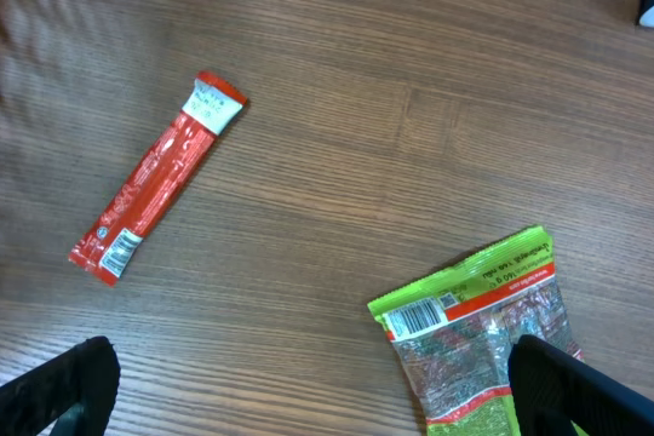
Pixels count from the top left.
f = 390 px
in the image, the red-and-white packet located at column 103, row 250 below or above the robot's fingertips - above
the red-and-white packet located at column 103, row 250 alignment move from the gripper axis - left: 0.137 m and down: 0.057 m
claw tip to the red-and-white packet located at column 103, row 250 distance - 0.209 m
